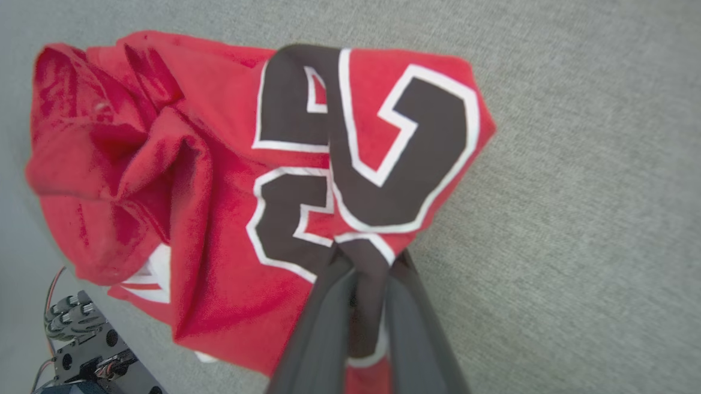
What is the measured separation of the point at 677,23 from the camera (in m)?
0.117

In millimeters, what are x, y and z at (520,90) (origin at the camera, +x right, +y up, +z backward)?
(77, 48, -130)

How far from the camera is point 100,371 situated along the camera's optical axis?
455 millimetres

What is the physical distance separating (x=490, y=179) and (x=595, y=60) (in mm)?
71

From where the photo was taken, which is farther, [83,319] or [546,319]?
[83,319]

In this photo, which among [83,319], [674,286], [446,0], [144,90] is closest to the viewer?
[674,286]

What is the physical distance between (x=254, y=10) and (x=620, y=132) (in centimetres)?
20.8

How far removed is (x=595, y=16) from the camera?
0.127m

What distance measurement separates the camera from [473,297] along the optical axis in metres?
0.123

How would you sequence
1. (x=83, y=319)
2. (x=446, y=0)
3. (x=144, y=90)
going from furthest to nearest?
(x=83, y=319) > (x=446, y=0) > (x=144, y=90)

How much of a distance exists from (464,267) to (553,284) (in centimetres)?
3.4

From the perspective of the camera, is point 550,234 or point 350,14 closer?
point 550,234

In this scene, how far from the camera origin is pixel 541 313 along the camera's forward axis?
0.377 ft

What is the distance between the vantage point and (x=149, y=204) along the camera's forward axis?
121mm

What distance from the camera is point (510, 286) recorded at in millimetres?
119

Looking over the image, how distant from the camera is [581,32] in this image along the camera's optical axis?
12.7 cm

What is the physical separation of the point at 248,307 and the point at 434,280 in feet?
0.264

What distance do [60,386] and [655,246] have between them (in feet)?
2.298

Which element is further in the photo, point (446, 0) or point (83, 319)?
point (83, 319)

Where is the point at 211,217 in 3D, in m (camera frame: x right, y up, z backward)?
(-0.060, -0.009, -0.127)

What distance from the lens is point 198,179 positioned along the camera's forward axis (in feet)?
0.388

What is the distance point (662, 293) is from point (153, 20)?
0.333 metres

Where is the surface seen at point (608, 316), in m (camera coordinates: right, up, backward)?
(0.099, -0.046, -0.108)
